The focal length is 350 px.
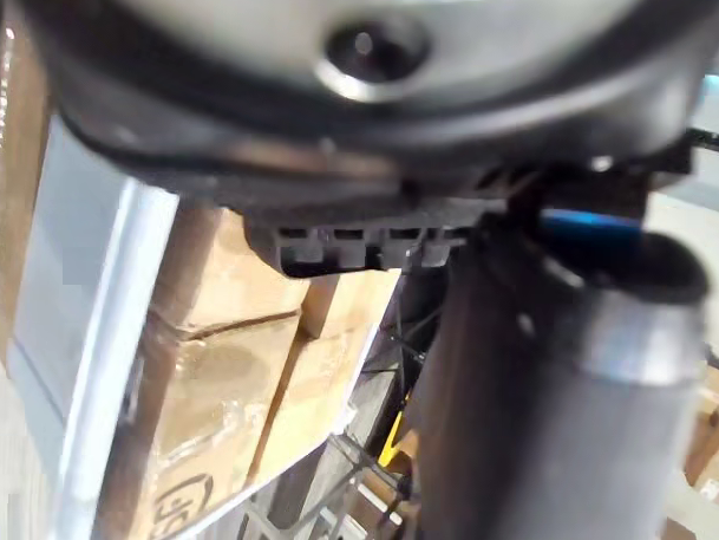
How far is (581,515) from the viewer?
0.044 m

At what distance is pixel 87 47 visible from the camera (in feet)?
0.160

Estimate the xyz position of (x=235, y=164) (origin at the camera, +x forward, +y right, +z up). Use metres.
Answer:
(0.057, -0.019, 0.016)

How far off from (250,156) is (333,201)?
16 mm

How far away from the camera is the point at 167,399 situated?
0.323m

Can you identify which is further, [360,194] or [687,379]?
[360,194]

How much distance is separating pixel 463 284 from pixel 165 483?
0.443m

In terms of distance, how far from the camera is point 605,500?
0.043 meters

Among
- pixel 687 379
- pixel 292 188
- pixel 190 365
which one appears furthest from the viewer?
pixel 190 365

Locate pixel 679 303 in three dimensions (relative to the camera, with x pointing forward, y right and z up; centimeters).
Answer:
(3.8, 3.7, -0.4)

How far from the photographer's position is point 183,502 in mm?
408

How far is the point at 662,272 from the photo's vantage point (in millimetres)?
42

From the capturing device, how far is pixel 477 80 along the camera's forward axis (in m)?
0.046

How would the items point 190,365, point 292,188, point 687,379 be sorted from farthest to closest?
point 190,365, point 292,188, point 687,379

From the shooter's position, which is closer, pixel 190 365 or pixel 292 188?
pixel 292 188

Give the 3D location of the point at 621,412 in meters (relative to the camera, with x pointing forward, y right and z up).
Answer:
(0.040, 0.032, -0.017)

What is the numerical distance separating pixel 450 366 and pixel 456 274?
1.6 cm

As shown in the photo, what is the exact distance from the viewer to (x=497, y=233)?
0.054 m

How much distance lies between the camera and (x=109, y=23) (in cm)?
4.7

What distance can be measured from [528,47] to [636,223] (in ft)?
0.090

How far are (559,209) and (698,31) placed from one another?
25 millimetres

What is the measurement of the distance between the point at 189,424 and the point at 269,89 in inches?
15.49

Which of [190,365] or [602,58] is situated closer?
[602,58]
